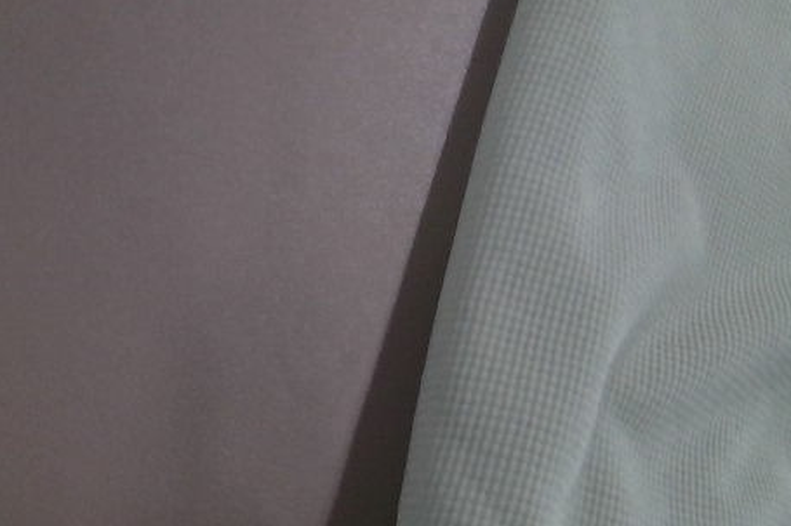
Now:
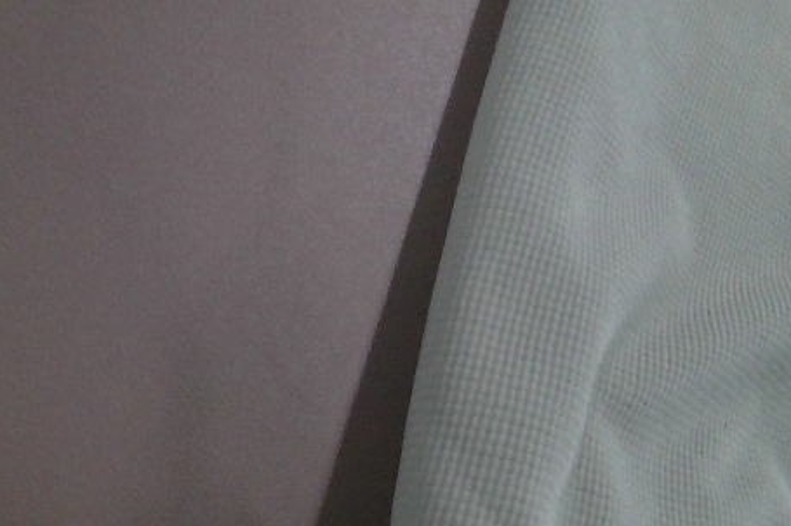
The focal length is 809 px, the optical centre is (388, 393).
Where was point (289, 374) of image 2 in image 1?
[299, 374]
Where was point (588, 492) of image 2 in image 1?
[598, 493]
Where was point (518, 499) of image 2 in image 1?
[529, 500]
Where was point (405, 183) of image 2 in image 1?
[415, 182]
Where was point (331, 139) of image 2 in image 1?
[341, 139]
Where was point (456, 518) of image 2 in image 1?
[467, 519]
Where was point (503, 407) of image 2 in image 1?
[514, 407]
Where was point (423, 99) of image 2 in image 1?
[433, 98]
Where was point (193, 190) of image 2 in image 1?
[203, 189]
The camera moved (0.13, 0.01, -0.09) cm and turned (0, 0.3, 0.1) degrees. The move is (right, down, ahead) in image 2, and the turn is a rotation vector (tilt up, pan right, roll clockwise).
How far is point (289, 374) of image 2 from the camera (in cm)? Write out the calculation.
Same point in image 1: (299, 374)
Lens distortion: small
With the camera's turn undone = (299, 374) rotated by (0, -0.3, -0.1) degrees = (295, 374)
Disparity in x = 295 − 289 = 6 px, too small to triangulate
Estimated depth ≈ 16.8 cm
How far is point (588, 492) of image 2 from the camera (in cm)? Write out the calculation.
Same point in image 1: (598, 493)
Lens distortion: small
With the camera's turn undone = (598, 493) rotated by (0, -0.3, -0.1) degrees = (594, 493)
Disparity in x = 594 − 588 = 6 px, too small to triangulate
Estimated depth ≈ 19.3 cm
